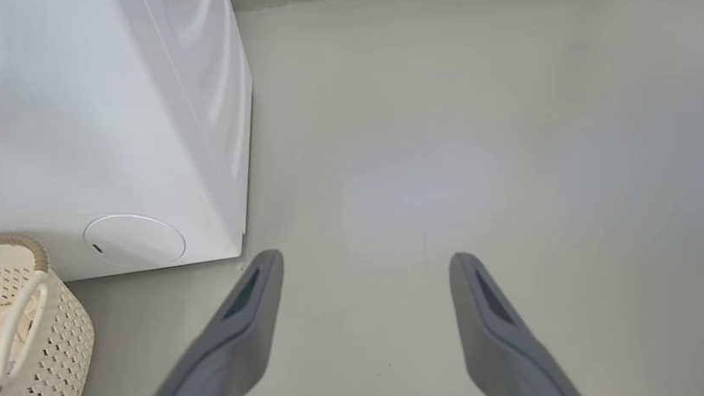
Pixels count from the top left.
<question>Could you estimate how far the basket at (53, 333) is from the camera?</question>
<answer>39.9 centimetres</answer>
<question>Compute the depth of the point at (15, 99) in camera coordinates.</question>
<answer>32.1 centimetres</answer>
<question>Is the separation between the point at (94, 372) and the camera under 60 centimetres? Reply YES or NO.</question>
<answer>YES</answer>
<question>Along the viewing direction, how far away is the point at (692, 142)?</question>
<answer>60.6 centimetres</answer>
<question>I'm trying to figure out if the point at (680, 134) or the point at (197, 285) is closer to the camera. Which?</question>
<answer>the point at (197, 285)</answer>
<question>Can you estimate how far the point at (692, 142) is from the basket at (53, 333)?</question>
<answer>83.2 centimetres</answer>
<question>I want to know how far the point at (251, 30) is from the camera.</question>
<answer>96.2 centimetres</answer>
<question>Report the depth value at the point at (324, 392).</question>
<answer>42.7 centimetres</answer>
